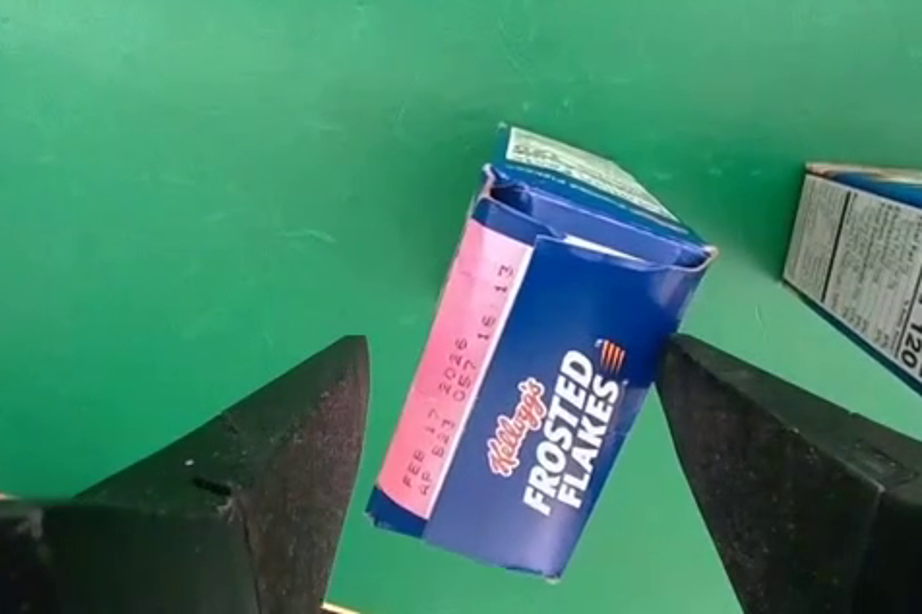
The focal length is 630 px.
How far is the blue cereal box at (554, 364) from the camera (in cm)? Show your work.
Real span ~ 3.7 cm
Endpoints: (434, 321), (643, 396)
Span in pixels = sqrt((643 - 434)**2 + (396 - 321)**2) = 222 px
Depth = focal length * real span / span in pixels = 630 * 3.7 / 222 = 10.5 cm
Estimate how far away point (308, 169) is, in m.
0.23
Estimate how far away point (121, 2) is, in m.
0.22
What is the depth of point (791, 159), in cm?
20.9
